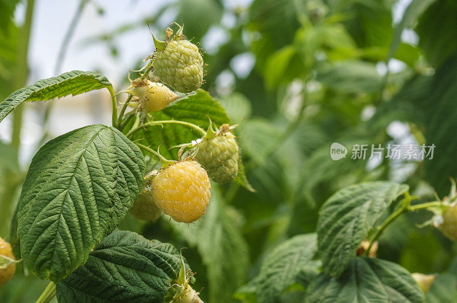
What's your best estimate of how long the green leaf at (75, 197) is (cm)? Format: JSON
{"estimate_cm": 5.2}

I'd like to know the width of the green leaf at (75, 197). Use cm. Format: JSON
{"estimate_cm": 3.3}

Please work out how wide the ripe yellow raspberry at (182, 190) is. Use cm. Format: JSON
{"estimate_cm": 2.0}

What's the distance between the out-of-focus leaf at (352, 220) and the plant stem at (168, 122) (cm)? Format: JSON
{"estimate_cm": 9.2}

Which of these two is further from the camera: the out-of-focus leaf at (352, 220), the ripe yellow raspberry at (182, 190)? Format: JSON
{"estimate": "out-of-focus leaf"}

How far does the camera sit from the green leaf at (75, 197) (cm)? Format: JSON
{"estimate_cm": 20.3}

